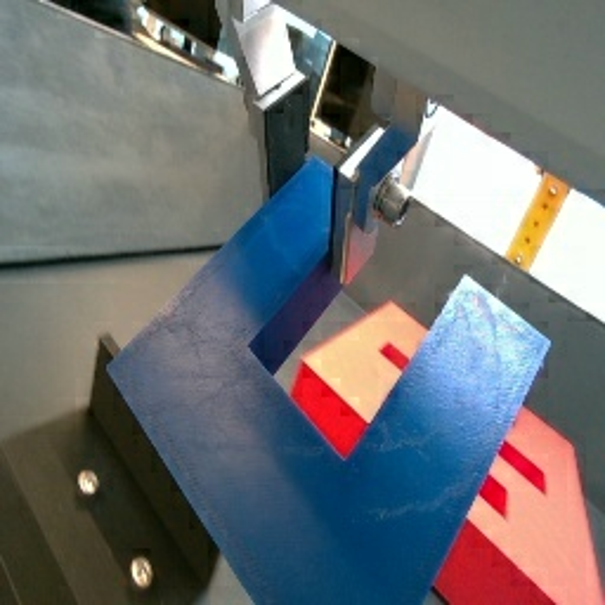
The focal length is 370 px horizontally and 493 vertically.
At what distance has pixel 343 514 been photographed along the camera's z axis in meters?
0.13

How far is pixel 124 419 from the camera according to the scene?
0.719 feet

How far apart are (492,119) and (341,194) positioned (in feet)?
0.25

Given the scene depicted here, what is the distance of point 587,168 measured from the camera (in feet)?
0.26

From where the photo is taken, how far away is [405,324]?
45.1cm

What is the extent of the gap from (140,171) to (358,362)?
302 mm

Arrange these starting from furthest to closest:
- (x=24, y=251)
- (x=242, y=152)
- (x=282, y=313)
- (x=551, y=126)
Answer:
1. (x=242, y=152)
2. (x=24, y=251)
3. (x=282, y=313)
4. (x=551, y=126)

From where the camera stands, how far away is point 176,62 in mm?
515

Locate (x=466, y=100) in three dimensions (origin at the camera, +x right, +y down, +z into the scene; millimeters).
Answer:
(42, -37, 90)

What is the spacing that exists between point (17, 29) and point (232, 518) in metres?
0.41

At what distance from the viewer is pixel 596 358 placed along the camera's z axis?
44.2 centimetres

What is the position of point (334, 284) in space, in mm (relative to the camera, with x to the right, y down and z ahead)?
(21, -7, 202)

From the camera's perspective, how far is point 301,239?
0.622ft

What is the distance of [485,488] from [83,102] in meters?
0.48

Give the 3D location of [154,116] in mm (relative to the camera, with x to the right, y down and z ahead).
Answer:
(-179, -177, 465)

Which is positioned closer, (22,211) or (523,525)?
(523,525)

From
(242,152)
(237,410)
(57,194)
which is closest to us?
(237,410)

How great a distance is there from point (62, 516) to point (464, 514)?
192mm

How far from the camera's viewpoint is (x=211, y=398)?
154 mm

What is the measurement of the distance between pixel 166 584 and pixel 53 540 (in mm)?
58

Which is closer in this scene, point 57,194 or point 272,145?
point 272,145

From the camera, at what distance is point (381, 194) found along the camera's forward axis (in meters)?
0.16

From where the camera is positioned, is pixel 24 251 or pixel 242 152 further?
pixel 242 152
